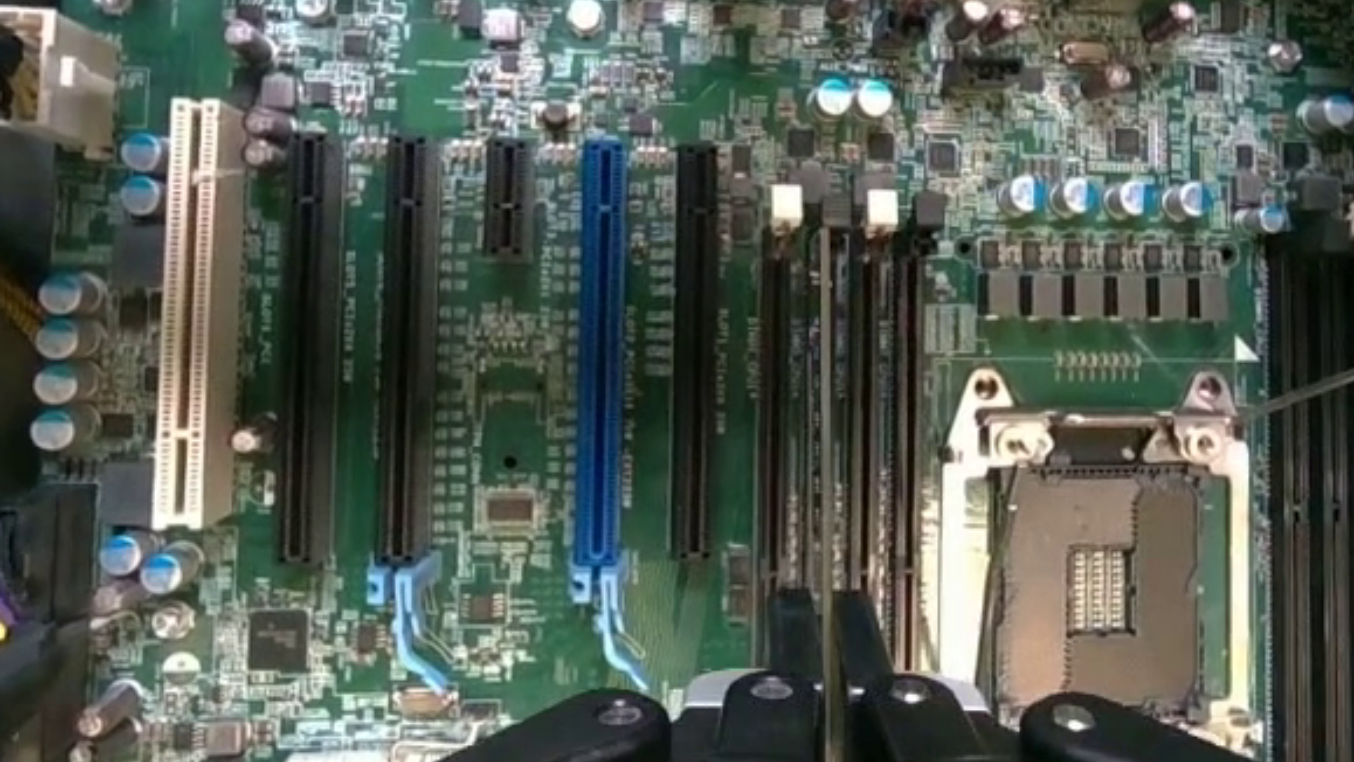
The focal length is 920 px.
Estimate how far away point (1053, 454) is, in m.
0.214
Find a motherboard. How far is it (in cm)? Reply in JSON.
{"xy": [564, 312], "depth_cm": 20.5}
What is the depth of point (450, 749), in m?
0.196
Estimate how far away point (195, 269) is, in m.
0.184
